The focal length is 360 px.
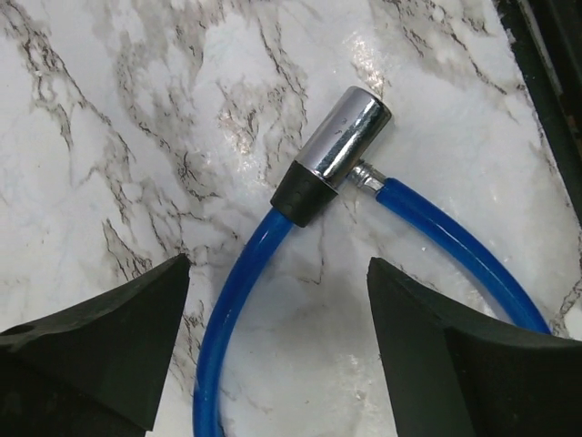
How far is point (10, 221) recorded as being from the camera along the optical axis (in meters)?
0.182

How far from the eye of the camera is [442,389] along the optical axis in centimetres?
6.9

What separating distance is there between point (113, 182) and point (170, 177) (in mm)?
30

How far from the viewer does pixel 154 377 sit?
0.105 metres

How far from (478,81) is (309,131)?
79 millimetres

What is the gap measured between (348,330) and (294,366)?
33mm

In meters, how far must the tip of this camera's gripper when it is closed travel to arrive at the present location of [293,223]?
0.024

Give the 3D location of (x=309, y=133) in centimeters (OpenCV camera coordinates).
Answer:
(0.8, -4.2, 16.7)

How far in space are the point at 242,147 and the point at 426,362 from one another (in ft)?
0.412

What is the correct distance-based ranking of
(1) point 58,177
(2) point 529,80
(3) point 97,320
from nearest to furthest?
(3) point 97,320, (2) point 529,80, (1) point 58,177

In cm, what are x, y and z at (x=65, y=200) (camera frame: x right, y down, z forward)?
(-11.6, -1.1, 17.9)

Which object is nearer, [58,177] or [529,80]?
[529,80]

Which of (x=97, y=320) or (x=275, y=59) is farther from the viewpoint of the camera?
(x=275, y=59)

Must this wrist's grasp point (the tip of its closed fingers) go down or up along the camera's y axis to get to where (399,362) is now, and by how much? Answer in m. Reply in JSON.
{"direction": "down", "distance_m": 0.019}

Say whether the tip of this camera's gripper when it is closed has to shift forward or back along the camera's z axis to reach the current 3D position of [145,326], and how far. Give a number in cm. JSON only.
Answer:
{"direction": "back", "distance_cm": 5.1}

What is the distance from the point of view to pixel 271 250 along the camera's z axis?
0.165 meters

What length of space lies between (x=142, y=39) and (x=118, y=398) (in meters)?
0.157

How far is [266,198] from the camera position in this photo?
17.1 cm

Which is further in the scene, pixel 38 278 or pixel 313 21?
pixel 38 278

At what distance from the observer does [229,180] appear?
0.563 feet

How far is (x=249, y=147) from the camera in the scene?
0.555 ft

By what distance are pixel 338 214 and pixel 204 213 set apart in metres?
0.065

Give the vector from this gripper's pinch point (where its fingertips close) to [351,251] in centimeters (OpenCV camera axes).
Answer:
(3.4, -0.5, 2.1)

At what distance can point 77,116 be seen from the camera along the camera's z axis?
0.571 ft

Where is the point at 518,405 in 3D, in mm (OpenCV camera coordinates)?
(34, 27, 53)

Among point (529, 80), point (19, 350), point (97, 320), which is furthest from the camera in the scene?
point (529, 80)

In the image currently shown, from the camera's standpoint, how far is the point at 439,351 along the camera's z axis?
0.070 metres
